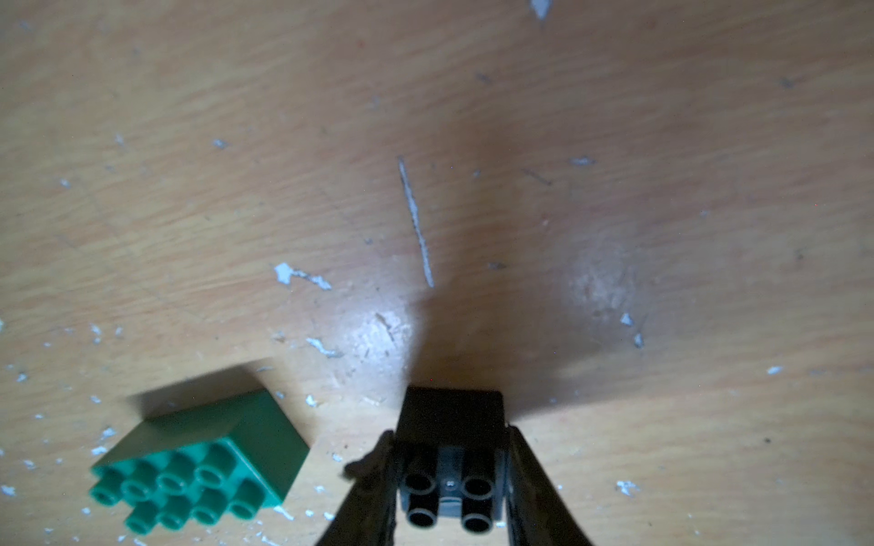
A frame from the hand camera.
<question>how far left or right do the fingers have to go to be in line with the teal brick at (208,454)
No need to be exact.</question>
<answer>Roughly 0.07 meters to the left for the teal brick at (208,454).</answer>
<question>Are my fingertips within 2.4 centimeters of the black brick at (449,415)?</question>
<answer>Yes</answer>
